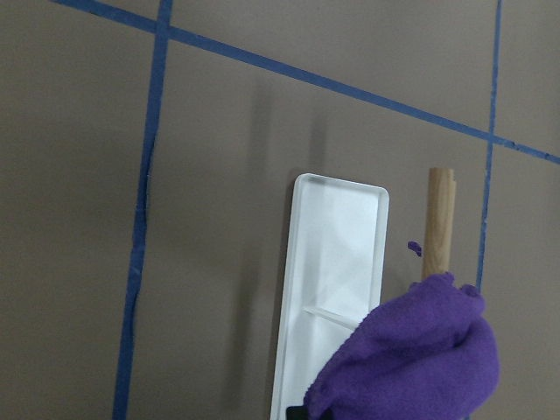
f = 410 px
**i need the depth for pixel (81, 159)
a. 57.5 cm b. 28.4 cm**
b

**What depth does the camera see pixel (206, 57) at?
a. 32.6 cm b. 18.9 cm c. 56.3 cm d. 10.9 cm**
a

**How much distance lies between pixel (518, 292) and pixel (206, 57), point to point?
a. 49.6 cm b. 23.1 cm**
a

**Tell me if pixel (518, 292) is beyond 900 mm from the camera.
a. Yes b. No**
b

